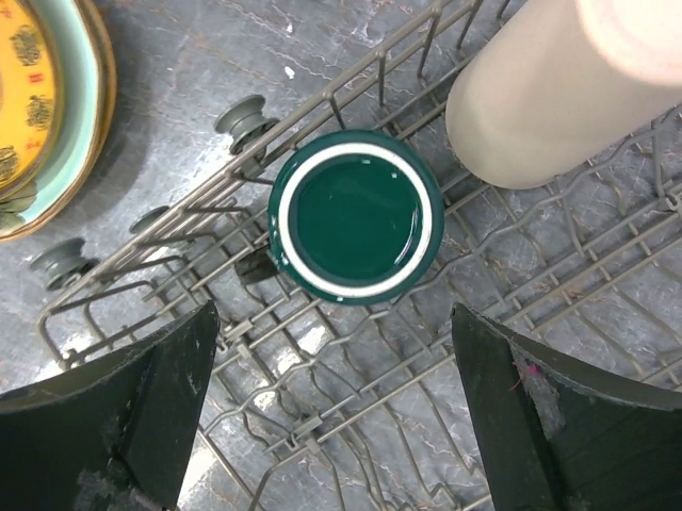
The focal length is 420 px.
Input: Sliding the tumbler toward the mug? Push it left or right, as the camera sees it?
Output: left
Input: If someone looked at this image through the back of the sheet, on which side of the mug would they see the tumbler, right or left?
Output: left
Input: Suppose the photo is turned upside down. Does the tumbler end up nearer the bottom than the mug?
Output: yes
